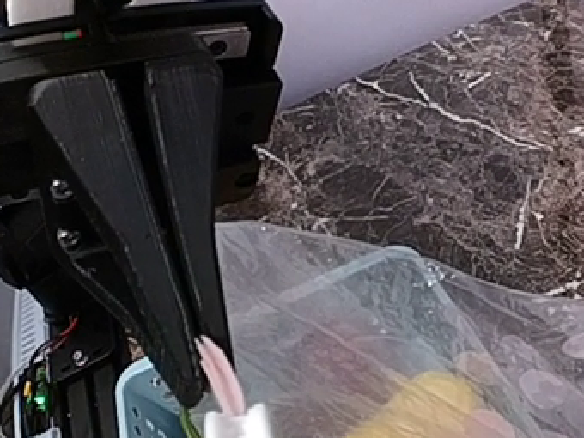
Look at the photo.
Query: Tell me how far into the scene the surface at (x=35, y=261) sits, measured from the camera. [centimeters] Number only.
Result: 47.7
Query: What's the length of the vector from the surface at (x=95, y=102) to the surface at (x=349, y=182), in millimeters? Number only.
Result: 451
